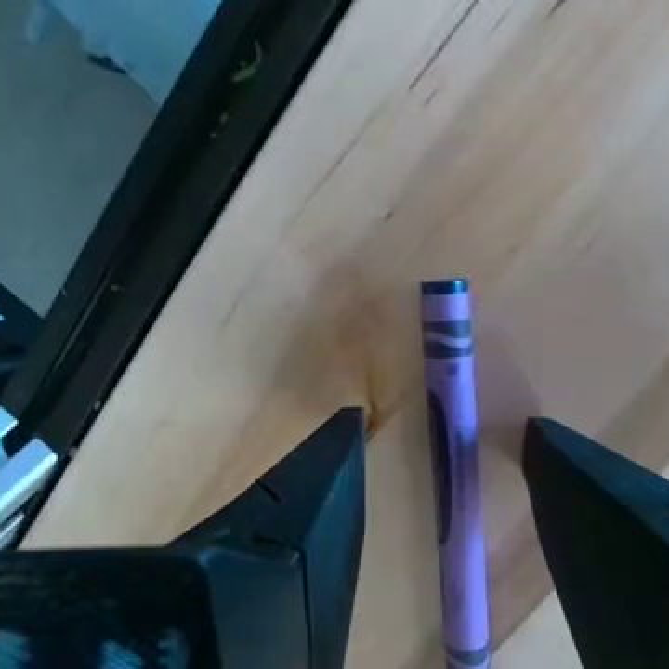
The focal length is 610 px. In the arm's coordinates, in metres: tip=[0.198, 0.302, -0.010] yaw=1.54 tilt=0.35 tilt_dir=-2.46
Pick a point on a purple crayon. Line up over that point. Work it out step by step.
Purple crayon: pixel (450, 446)
Where the gripper would land: (465, 437)
Gap right in the picture ~ -0.002 m
Gap up in the picture ~ -0.001 m
Picture right, in the arm's axes = (cos(yaw), sin(yaw)) = (cos(1.54), sin(1.54)) = (0.031, 1.000)
Picture up, in the arm's axes = (-sin(yaw), cos(yaw)) = (-1.000, 0.031)
Move = gap right * picture right + gap up * picture up = -0.002 * (0.031, 1.000) + (-0.001) * (-1.000, 0.031) = (0.001, -0.002) m
Target = tip + move = (0.198, 0.302) + (0.001, -0.002) = (0.199, 0.300) m
Distance to move = sqrt(0.001**2 + (-0.002)**2) = 0.002 m
Lined up before moving (within 0.02 m)? 0.002 < 0.02, so yes
